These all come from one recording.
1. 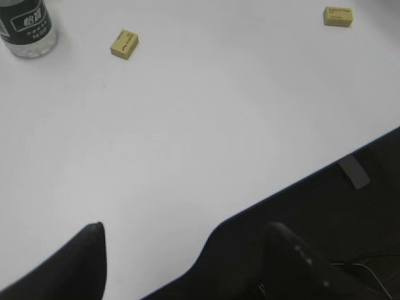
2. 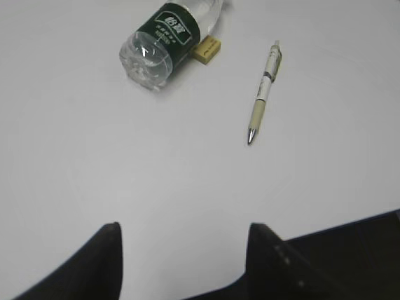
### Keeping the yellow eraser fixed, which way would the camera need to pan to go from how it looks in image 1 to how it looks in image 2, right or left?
Left

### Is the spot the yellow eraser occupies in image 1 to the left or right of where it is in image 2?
Left

